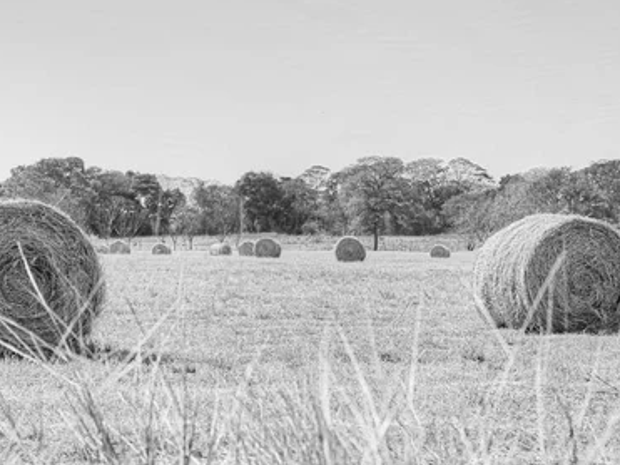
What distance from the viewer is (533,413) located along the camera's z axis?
6.52 metres

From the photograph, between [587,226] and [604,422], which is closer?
[604,422]

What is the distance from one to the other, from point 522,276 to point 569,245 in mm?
1063

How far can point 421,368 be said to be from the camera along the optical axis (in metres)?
8.98

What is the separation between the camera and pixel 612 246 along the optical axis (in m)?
14.7

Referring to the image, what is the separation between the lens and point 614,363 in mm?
9409

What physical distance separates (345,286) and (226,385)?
16796 mm

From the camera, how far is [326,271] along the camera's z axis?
3183cm

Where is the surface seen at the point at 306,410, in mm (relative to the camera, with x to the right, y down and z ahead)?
(-8, 404, 2111)

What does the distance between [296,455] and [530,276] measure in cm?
1235

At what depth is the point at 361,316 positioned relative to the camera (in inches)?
571

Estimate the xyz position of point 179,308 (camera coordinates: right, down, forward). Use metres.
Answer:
(-0.30, 0.17, 2.13)

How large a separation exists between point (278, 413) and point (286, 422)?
0.03 m

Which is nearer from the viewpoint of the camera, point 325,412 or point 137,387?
point 325,412

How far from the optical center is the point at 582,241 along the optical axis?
14.6m

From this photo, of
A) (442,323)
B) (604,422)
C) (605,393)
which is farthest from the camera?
(442,323)

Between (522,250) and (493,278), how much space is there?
66cm

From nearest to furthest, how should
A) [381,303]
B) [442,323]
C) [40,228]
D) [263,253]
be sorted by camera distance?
1. [40,228]
2. [442,323]
3. [381,303]
4. [263,253]

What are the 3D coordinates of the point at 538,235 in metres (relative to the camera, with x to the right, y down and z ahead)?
(3.48, 0.04, 14.27)

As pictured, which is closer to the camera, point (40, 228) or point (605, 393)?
point (605, 393)

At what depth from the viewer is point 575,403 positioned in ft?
22.5

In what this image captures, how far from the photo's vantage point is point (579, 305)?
14066 mm

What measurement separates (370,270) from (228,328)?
23013 millimetres
